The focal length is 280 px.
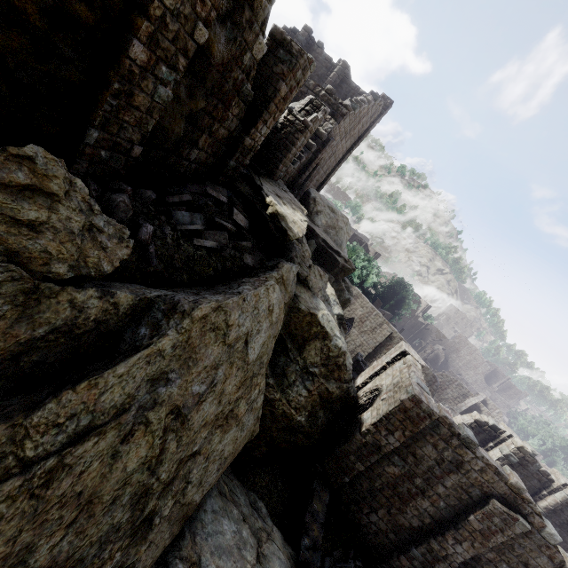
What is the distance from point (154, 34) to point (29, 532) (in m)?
7.47

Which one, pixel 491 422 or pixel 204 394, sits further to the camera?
pixel 491 422

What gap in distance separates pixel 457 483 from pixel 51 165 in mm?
15899

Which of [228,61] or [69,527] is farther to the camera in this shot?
[228,61]

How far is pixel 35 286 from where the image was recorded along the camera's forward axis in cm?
352

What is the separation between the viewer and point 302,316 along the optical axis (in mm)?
11273

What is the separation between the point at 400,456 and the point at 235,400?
8676 mm

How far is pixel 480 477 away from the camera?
11.2 metres

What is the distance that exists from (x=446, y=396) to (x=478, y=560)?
28.1 metres

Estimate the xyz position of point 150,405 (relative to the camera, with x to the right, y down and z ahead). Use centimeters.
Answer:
(-231, 209, 490)

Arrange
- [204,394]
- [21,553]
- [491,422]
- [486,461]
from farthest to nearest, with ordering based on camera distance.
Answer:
1. [491,422]
2. [486,461]
3. [204,394]
4. [21,553]

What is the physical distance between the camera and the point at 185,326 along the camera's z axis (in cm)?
516

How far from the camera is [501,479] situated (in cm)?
1102

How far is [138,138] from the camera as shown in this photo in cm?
610

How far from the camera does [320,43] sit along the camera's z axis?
84.5ft

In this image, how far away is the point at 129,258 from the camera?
5926 mm

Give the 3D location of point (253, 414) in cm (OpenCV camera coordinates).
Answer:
(-96, 410, 895)

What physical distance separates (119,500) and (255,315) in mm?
4325

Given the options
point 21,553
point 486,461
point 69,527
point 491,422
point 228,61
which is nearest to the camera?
point 21,553

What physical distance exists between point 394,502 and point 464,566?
3595 millimetres

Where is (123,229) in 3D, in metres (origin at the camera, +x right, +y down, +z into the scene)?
(-2.54, -0.87, 4.51)

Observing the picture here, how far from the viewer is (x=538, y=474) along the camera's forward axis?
62.5 ft

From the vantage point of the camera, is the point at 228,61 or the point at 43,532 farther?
the point at 228,61
